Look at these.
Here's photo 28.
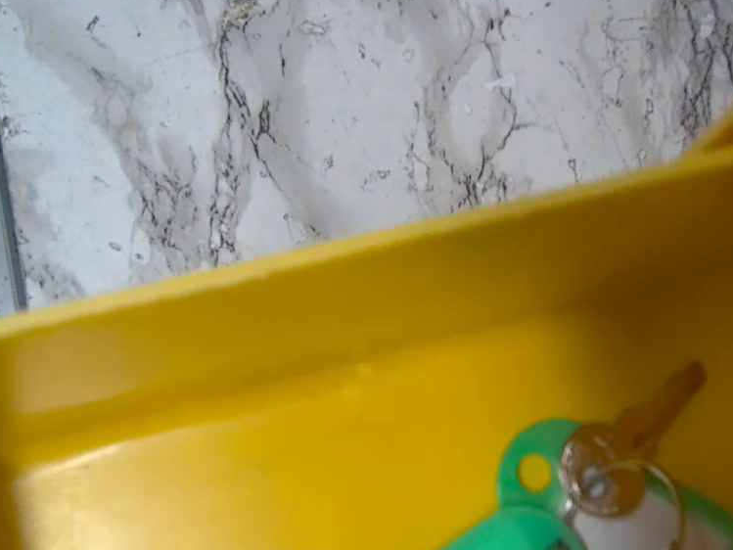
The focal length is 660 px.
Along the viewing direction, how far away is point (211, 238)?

Point (211, 238) sits about 274 millimetres away.

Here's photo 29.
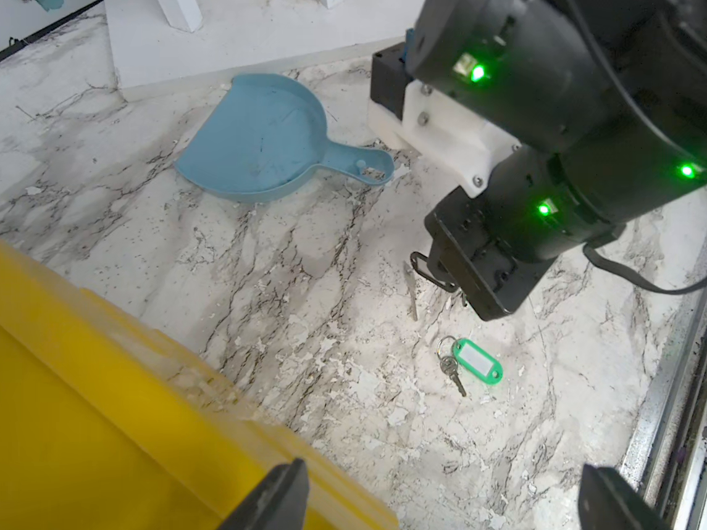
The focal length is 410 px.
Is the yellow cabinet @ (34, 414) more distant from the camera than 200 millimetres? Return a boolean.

False

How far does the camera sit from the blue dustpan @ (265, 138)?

The depth is 444 millimetres.

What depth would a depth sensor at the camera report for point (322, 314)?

379 millimetres or so.

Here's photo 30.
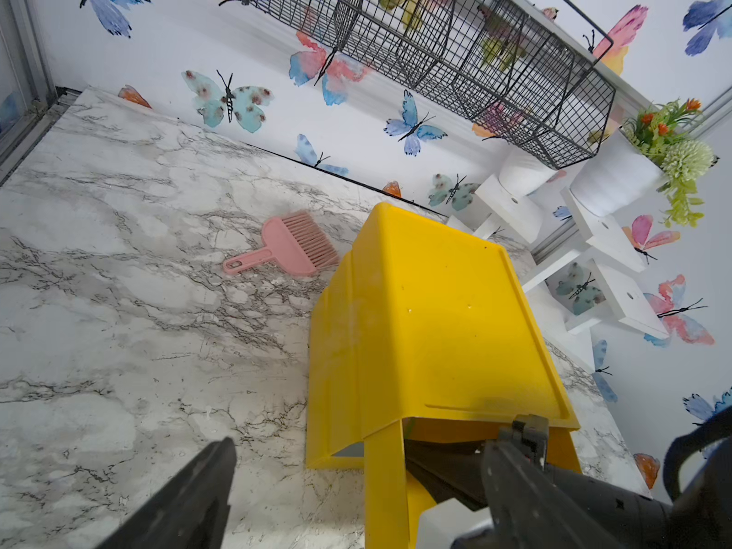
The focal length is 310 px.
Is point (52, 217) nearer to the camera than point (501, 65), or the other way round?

I'd say point (52, 217).

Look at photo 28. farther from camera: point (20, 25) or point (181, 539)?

That would be point (20, 25).

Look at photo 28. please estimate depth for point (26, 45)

The camera is 290 millimetres from point (26, 45).

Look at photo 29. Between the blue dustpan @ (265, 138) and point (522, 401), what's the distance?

That's roughly 342 millimetres.

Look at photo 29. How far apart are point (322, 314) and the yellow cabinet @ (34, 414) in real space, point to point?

Best guess: 243 millimetres.

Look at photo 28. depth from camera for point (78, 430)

Depth: 117 millimetres.

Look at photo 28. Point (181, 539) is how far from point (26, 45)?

Approximately 239 millimetres.

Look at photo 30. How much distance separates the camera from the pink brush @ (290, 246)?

509 millimetres, roughly.

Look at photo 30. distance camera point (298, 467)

349 millimetres from the camera.

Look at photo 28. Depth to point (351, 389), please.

Estimated at 124 millimetres.

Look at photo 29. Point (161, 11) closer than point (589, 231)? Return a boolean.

False

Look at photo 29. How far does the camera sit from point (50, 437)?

About 142 millimetres from the camera.

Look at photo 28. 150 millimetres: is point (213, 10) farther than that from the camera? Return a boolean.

True

